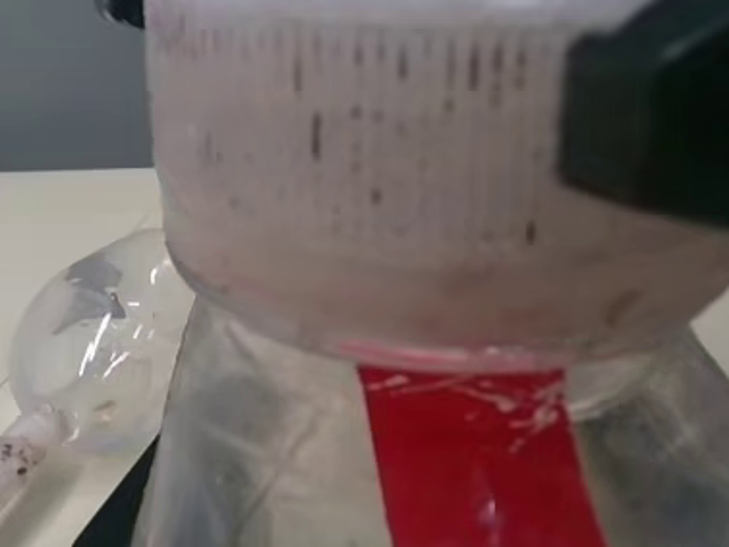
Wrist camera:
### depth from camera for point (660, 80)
38 millimetres or so.

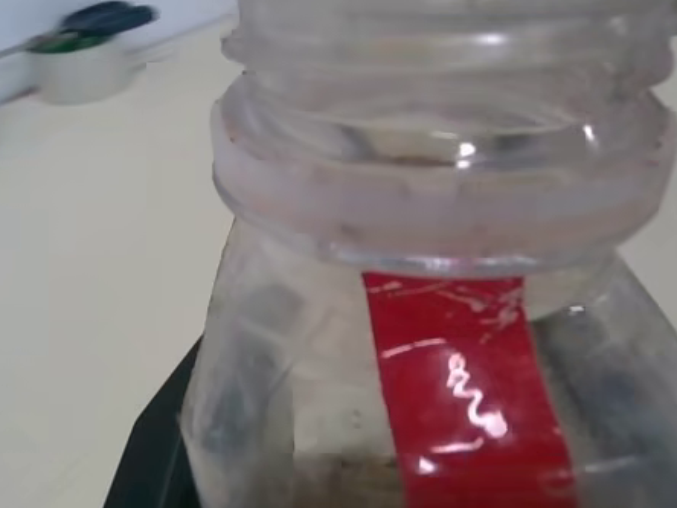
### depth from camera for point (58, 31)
570 millimetres or so.

